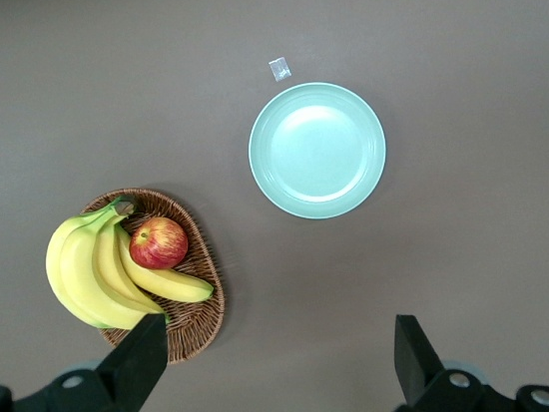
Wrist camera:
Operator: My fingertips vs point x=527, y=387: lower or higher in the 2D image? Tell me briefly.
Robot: The fingertips are higher in the 2D image.
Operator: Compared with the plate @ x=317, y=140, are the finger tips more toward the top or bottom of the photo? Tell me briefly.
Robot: The finger tips are nearer the bottom of the photo than the plate @ x=317, y=140.
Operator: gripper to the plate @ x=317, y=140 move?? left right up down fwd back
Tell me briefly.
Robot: 0.026m to the right, 0.080m up and 0.424m forward from the fingertips.
